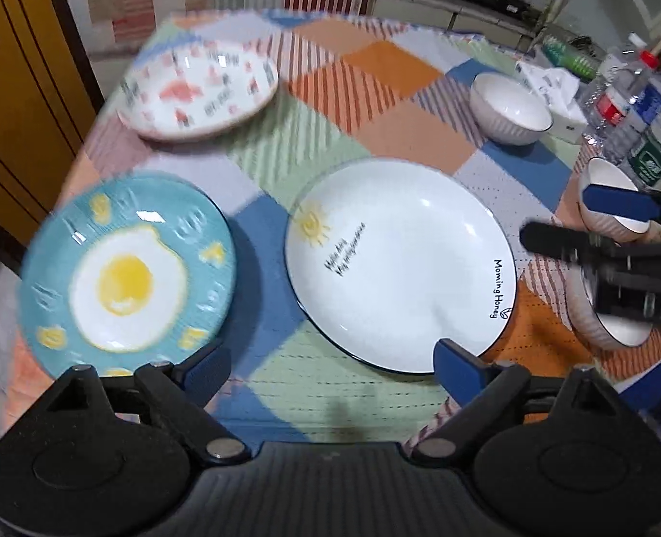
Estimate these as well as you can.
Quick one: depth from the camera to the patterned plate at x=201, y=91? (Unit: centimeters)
~38.5cm.
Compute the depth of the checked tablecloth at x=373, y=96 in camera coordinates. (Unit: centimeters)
~42.5cm.
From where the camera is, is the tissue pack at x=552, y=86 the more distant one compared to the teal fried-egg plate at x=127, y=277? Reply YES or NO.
YES.
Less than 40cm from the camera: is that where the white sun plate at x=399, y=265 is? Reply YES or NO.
YES.
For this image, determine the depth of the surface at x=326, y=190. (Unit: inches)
~12.2in.
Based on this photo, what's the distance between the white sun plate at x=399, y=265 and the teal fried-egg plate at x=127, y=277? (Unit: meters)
~0.232m.
